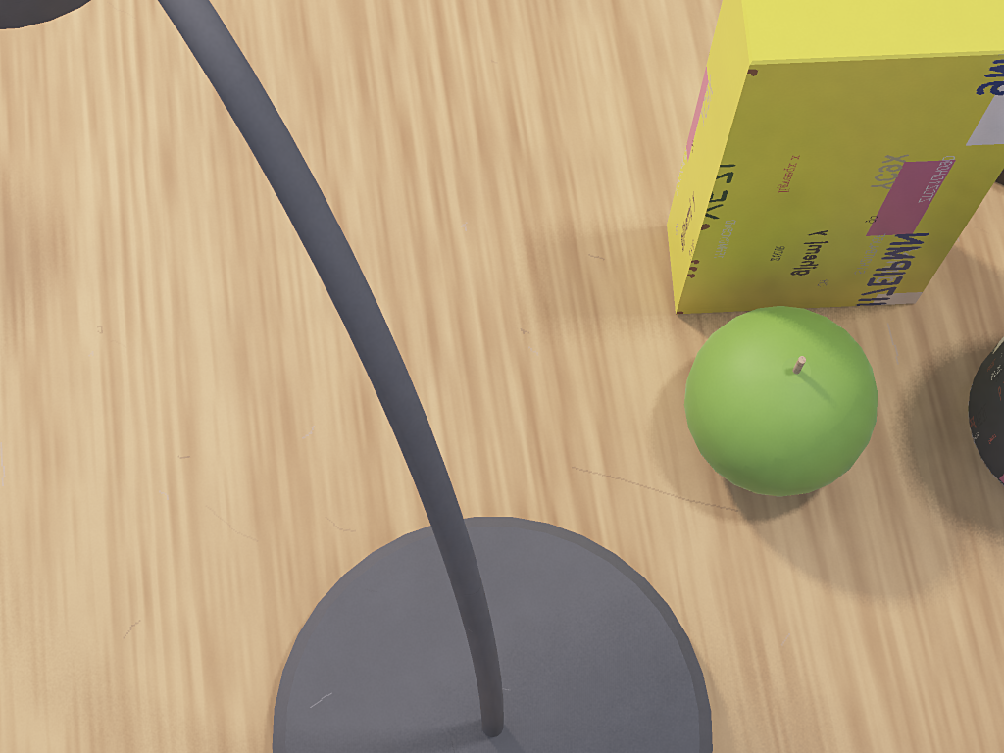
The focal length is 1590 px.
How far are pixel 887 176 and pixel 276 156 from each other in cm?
28.4

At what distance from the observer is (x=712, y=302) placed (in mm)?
593

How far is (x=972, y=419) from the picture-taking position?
1.906ft

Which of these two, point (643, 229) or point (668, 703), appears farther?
point (643, 229)

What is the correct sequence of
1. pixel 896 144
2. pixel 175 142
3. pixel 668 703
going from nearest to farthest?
pixel 896 144, pixel 668 703, pixel 175 142

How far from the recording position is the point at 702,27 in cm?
64.7

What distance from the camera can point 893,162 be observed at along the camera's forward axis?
19.49 inches

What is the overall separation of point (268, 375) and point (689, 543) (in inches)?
6.58

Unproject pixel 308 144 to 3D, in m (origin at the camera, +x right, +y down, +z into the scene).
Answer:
(-0.076, -0.091, 0.627)

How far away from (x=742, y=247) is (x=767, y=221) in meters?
0.021

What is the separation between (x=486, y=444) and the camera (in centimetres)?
58.4

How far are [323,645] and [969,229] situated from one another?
29.4cm

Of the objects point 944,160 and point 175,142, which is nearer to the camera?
point 944,160

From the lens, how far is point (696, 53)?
0.643 metres

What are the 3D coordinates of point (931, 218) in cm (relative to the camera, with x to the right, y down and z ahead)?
(14.4, -5.3, 53.5)

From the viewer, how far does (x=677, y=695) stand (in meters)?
0.535

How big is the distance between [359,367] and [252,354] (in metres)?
0.040

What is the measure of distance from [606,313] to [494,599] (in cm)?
12.3

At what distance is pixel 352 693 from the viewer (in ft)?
1.753

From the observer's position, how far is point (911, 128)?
0.475m

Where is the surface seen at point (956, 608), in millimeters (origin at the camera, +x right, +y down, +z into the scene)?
(161, 82, 565)

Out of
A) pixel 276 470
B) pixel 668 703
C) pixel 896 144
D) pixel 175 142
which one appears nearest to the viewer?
pixel 896 144

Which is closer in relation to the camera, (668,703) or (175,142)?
(668,703)
